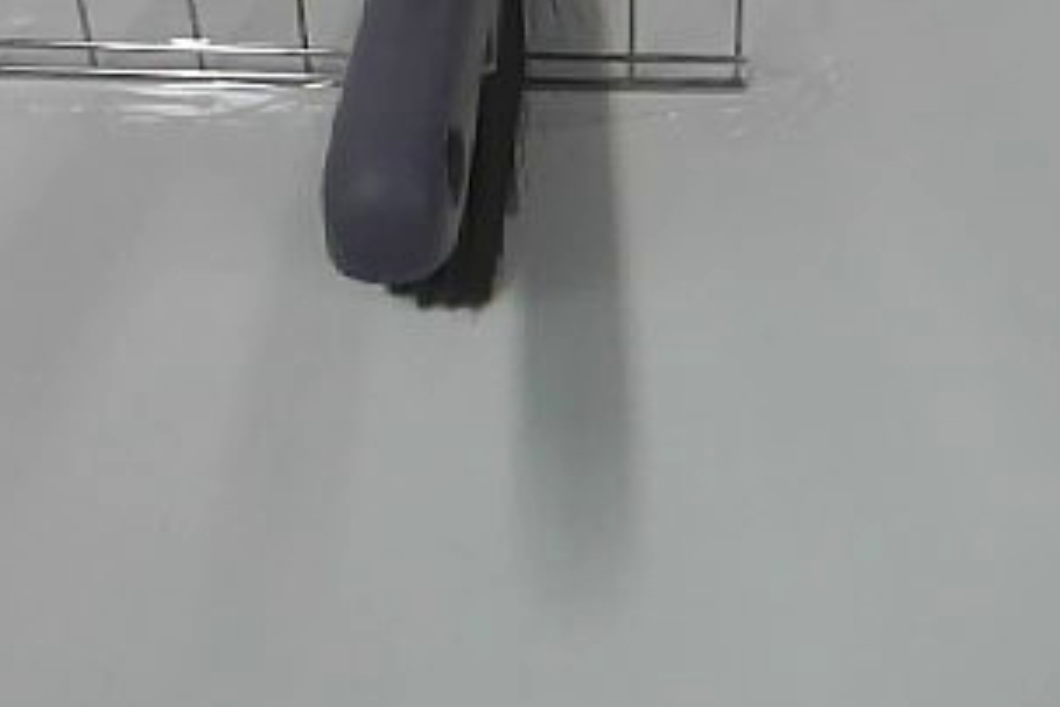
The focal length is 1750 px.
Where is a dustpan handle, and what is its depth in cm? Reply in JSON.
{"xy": [397, 180], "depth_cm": 34.8}
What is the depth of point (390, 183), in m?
0.347
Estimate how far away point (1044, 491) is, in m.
0.483
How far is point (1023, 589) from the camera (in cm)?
46.1
